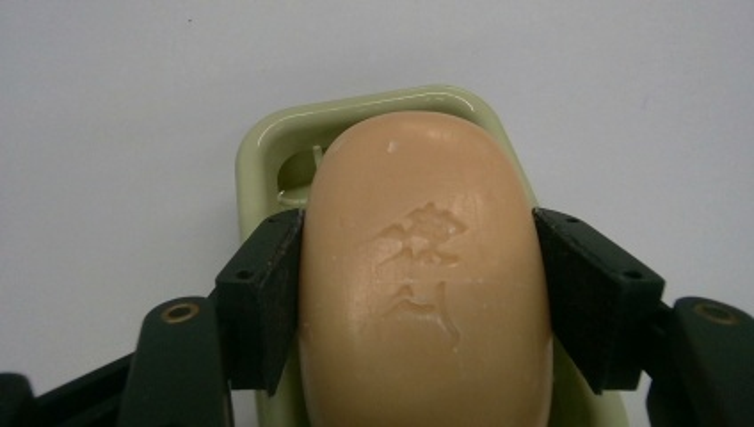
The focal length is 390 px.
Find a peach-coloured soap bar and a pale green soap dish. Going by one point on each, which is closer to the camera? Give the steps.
Peach-coloured soap bar: pixel (425, 333), depth ≈ 7.0 cm
Pale green soap dish: pixel (287, 143), depth ≈ 12.4 cm
Depths: 7.0 < 12.4
Closer to the camera: peach-coloured soap bar
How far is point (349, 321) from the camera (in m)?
0.072
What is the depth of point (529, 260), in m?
0.081
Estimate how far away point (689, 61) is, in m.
0.178
